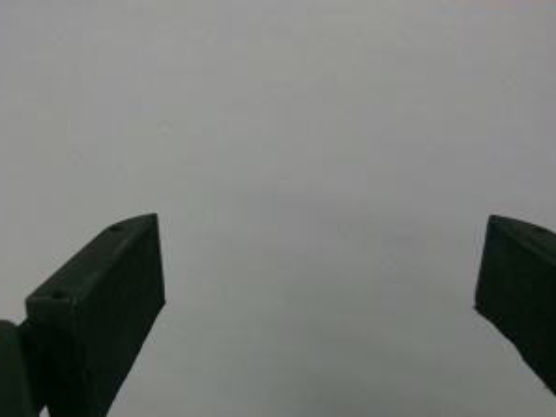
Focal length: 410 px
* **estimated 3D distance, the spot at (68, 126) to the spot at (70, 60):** 0.070 m
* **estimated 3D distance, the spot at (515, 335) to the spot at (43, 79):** 0.279 m
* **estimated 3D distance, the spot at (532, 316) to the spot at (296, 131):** 0.166 m
